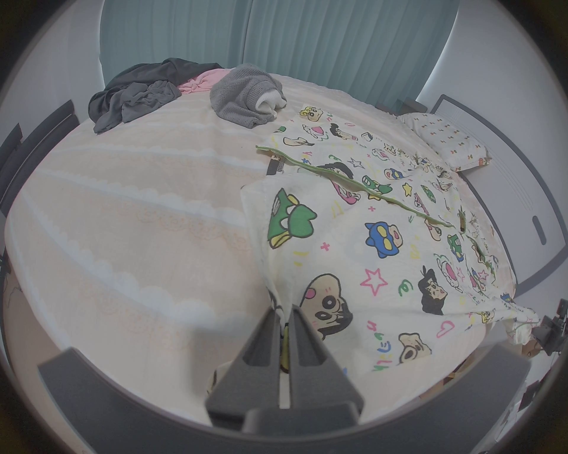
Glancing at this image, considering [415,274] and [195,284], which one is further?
[415,274]

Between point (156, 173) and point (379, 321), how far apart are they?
0.25 meters

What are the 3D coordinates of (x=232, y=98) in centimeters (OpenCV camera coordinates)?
(-8.7, -22.3, 20.9)

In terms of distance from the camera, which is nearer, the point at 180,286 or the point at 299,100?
the point at 180,286

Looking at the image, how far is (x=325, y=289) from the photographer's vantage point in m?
0.10

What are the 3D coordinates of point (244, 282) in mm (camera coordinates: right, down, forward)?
(-25, 35, 93)

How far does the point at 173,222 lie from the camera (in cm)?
10.5

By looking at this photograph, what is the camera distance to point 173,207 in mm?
113

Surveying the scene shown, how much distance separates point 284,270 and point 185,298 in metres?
0.07

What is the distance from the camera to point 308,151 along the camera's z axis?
0.622 feet

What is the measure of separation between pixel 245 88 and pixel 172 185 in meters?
0.21

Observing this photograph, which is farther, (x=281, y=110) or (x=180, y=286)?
(x=281, y=110)

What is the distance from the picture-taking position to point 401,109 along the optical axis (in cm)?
104.6

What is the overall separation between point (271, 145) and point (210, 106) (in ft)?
0.69

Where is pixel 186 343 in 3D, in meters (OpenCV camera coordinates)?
(-0.056, 0.068, 0.066)

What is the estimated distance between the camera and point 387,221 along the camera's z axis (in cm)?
15.2

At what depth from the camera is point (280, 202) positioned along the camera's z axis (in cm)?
11.6

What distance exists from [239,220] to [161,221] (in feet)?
0.21

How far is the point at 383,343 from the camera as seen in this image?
8.4 cm

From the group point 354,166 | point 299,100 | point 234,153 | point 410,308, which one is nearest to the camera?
point 410,308

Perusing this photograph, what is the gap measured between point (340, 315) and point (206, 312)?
0.282ft

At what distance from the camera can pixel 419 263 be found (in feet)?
0.42

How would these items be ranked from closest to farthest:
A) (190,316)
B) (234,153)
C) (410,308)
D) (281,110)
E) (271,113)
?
(190,316)
(410,308)
(234,153)
(271,113)
(281,110)
